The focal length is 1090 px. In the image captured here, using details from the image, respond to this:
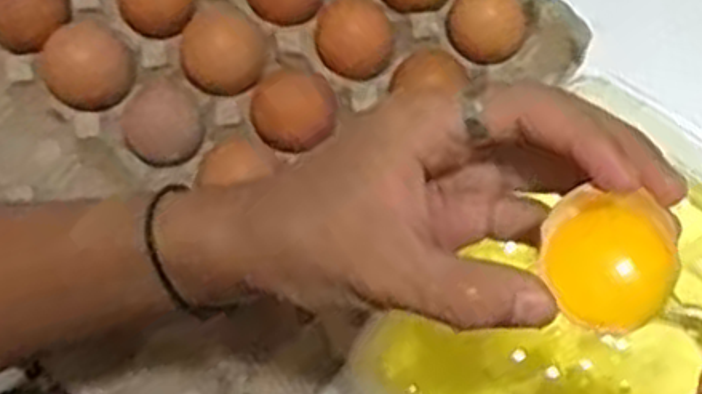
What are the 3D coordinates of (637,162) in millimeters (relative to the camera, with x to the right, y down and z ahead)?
(82, -10, 308)

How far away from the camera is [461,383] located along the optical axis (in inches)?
22.90

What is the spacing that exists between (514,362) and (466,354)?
0.025 metres

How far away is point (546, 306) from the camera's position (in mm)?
312

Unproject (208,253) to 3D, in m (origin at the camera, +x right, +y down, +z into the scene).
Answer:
(-0.045, 0.018, 0.358)

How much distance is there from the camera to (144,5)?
59.0 centimetres

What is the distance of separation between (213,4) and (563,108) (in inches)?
12.66

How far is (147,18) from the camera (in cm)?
59.2

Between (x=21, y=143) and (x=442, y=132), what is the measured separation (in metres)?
0.354

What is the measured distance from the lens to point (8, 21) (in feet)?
1.975

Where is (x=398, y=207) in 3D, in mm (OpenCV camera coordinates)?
(14, 3, 323)

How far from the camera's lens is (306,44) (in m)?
0.589

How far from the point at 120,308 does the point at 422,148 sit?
14.0 centimetres

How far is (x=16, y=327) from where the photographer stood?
1.364 ft

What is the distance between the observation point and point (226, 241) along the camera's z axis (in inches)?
13.97

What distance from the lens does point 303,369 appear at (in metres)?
0.575
